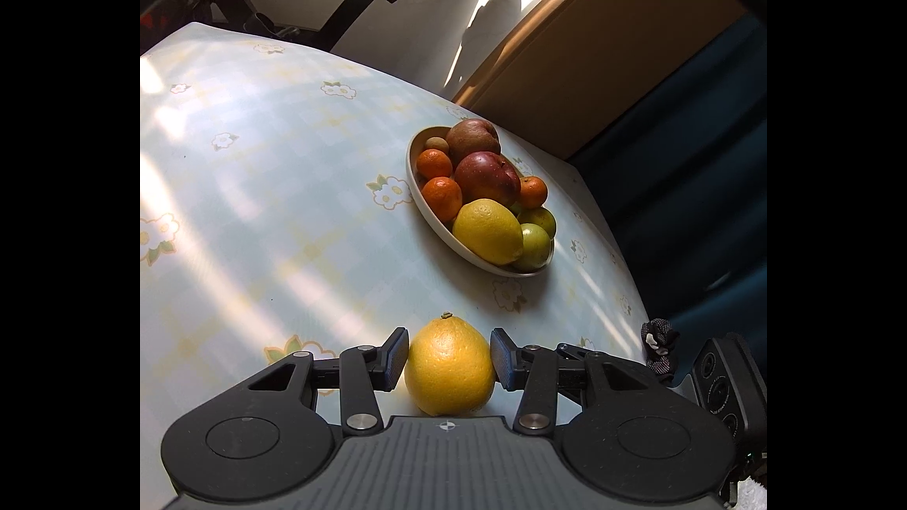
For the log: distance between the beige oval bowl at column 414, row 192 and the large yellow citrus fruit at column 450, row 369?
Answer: 5.7 inches.
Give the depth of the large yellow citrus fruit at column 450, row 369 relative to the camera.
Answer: 4.7 inches.
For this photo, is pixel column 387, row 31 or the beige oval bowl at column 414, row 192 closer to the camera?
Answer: The beige oval bowl at column 414, row 192.
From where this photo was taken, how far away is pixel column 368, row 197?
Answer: 8.5 inches.
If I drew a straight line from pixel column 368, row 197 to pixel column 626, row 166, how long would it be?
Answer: 23.3 inches.
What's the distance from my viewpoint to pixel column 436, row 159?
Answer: 9.4 inches.
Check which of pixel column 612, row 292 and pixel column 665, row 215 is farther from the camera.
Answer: Pixel column 665, row 215.
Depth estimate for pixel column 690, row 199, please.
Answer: 17.0 inches.
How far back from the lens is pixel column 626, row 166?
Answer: 21.3 inches.
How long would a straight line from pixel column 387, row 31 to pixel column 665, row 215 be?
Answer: 36.4 inches.
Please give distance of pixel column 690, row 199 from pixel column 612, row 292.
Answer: 11.8 inches.
